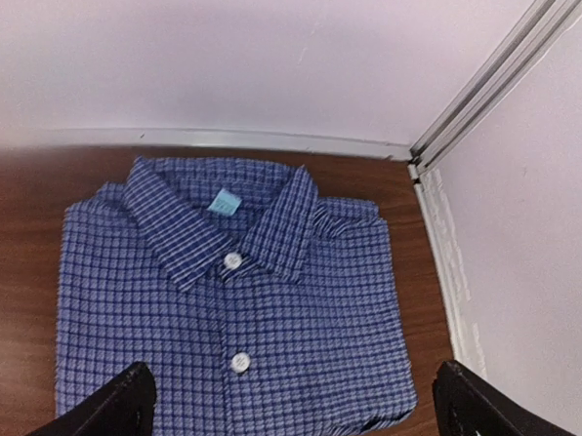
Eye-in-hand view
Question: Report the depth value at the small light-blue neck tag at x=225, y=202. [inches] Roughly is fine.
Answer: Its depth is about 10 inches.

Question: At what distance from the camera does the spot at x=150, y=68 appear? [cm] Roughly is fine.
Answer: Close to 27 centimeters.

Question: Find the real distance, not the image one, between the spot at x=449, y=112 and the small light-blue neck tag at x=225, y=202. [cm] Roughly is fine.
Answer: Around 29 centimeters.

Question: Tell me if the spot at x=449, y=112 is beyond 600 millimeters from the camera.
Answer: No.

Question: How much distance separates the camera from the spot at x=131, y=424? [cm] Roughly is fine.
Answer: Roughly 8 centimeters.

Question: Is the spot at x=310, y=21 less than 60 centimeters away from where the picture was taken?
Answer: Yes.

